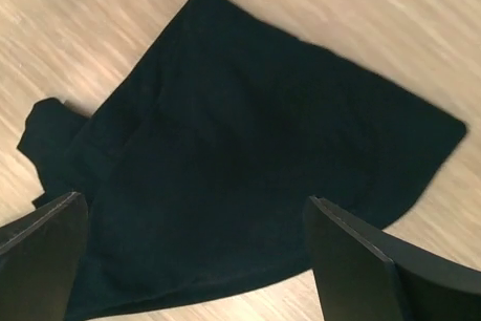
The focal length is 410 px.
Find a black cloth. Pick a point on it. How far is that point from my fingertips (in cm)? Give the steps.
Where the fingertips would meet: pixel (191, 203), depth ≈ 14.9 cm
Black cloth: pixel (238, 120), depth ≈ 32.4 cm
Forward = object depth - fingertip depth = 32.4 - 14.9 = 17.5 cm
Right of the fingertips ≈ 3.3 cm
Down from the fingertips ≈ -4.4 cm
Straight-line distance = sqrt(forward^2 + right^2 + down^2) = sqrt(17.5^2 + 3.3^2 + (-4.4)^2) = 18.3 cm
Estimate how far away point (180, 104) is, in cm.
33.2
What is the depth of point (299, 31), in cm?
32.7
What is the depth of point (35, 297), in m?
0.10
